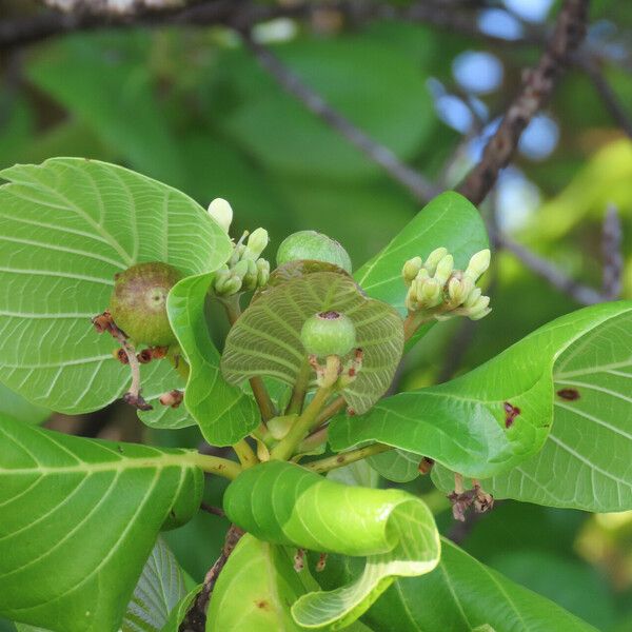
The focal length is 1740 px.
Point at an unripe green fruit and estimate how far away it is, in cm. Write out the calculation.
Position in the image: (144, 302)
Opposite edges: (143, 343), (144, 263)
Apparent size = sqrt((144 - 143)^2 + (343 - 263)^2) = 80 px
Physical size: about 2.4 cm
Depth = focal length * physical size / apparent size = 1740 * 2.4 / 80 = 52.2 cm
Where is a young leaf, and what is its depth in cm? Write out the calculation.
Position in the image: (336, 531)
Opposite edges: (229, 487), (429, 571)
Apparent size = sqrt((429 - 229)^2 + (571 - 487)^2) = 217 px
Physical size: about 6.1 cm
Depth = focal length * physical size / apparent size = 1740 * 6.1 / 217 = 48.9 cm
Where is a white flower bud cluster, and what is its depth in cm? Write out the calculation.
Position in the image: (241, 256)
Opposite edges: (225, 200), (247, 291)
Apparent size = sqrt((247 - 225)^2 + (291 - 200)^2) = 94 px
Physical size: about 2.9 cm
Depth = focal length * physical size / apparent size = 1740 * 2.9 / 94 = 53.7 cm
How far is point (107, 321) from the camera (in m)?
0.54
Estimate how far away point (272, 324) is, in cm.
53.4
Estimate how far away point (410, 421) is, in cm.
52.2
